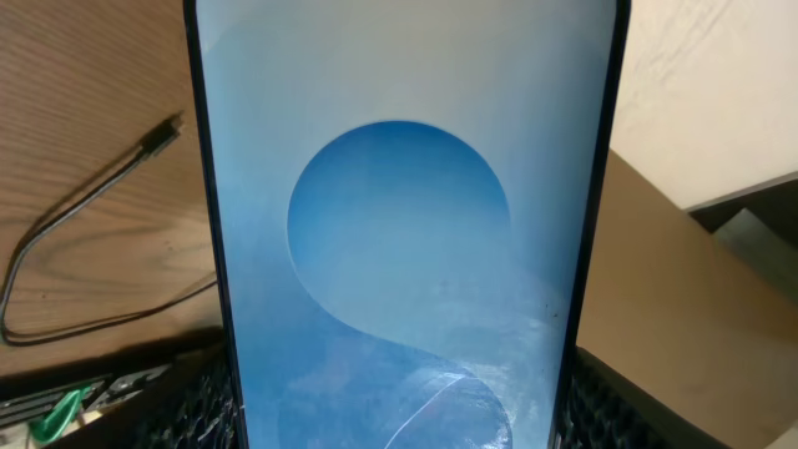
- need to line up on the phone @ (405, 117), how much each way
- 0.002 m right / 0.057 m up
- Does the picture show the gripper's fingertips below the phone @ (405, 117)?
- yes
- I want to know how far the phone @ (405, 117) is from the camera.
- approximately 0.074 m
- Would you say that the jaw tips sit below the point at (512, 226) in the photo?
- yes
